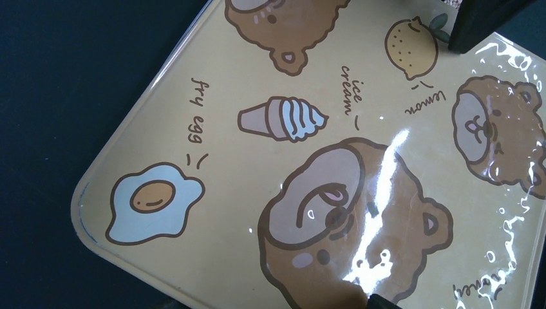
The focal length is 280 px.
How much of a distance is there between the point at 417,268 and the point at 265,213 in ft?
0.219

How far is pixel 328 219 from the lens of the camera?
0.114 meters

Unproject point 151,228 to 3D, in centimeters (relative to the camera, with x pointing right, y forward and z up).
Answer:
(-4.5, 10.1, -2.6)

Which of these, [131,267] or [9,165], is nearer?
[131,267]

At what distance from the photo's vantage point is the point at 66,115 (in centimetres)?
16.7

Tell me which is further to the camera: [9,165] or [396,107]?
[9,165]

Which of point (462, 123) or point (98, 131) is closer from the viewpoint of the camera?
point (462, 123)

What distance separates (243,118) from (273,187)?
3.1cm

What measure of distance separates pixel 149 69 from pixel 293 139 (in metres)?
0.116

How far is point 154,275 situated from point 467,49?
0.554 ft

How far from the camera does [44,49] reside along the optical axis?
171mm

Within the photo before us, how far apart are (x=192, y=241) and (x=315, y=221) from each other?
48mm

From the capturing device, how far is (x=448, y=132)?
0.422ft

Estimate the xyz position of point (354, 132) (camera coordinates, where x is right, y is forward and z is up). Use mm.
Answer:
(35, 124, 11)

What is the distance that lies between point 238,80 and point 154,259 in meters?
0.078

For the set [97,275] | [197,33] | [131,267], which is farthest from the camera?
[97,275]

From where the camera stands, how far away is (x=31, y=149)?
0.530 feet

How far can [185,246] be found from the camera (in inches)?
4.02

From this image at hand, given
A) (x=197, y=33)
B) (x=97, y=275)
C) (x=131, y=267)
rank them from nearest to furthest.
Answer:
(x=131, y=267)
(x=197, y=33)
(x=97, y=275)

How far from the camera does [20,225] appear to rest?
0.155 m

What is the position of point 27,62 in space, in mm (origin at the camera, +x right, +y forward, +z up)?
(-151, 169, 57)

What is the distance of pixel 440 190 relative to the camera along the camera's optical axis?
123 millimetres

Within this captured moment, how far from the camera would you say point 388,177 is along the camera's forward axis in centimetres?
12.1
